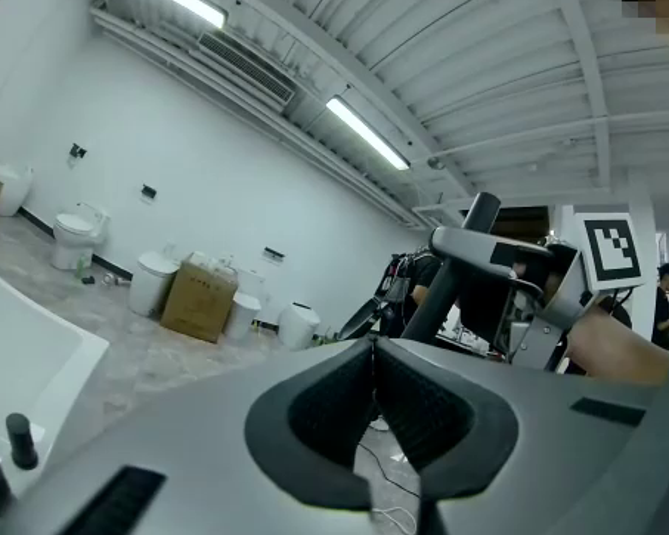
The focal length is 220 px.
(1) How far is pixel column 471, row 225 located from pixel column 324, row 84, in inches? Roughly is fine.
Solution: Around 104 inches
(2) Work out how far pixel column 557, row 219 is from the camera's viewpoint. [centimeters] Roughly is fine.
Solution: Around 201 centimeters
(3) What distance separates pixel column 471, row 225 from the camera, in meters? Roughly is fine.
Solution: Around 0.20 meters
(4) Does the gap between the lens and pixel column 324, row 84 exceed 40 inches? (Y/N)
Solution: Y
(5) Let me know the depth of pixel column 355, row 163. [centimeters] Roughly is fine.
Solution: Around 340 centimeters
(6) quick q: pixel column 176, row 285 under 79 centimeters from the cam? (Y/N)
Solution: N
